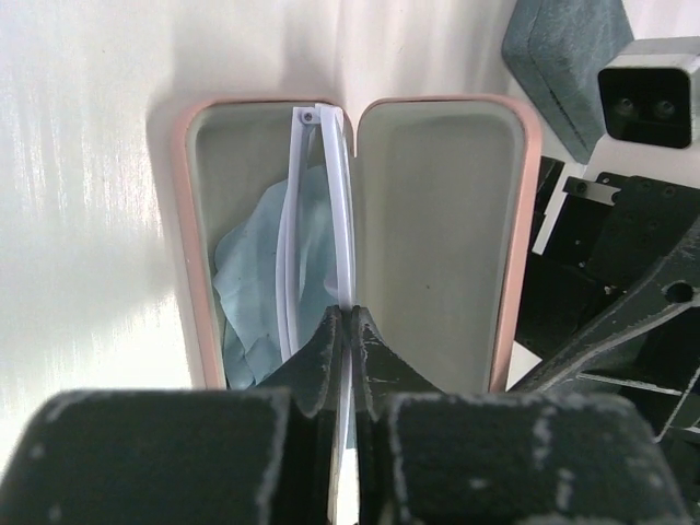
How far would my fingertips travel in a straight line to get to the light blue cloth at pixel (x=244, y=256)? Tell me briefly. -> Around 4.4cm to the light blue cloth at pixel (x=244, y=256).
